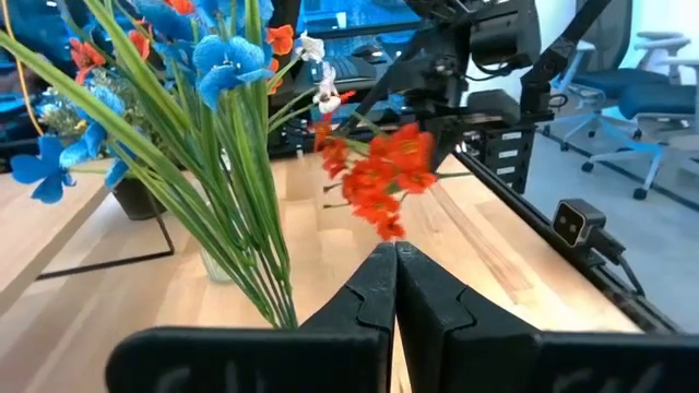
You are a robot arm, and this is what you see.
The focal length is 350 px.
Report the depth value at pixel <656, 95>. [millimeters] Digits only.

2287

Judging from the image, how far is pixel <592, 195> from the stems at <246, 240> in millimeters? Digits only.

2687

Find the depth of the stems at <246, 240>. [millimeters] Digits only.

191

